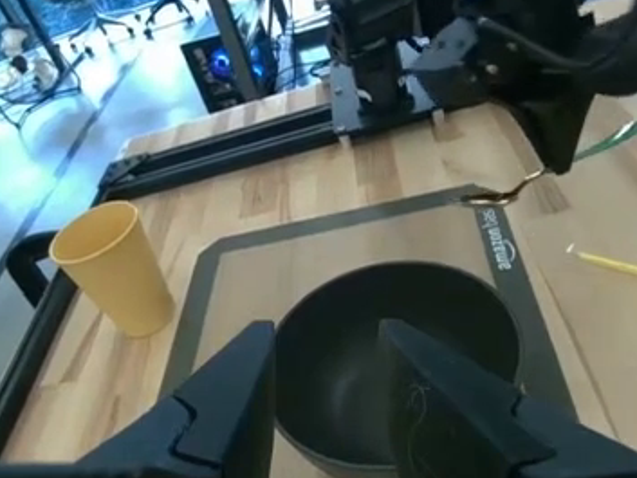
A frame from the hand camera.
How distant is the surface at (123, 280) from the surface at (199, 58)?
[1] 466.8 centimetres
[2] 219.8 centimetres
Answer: 2
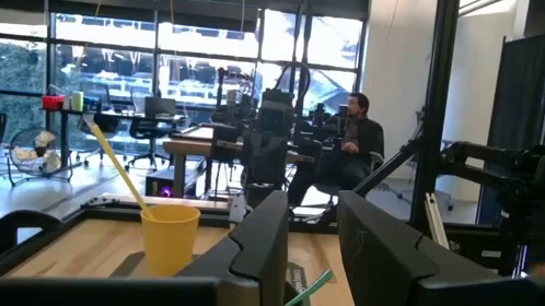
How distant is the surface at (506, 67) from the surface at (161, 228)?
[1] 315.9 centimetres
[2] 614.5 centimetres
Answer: 1
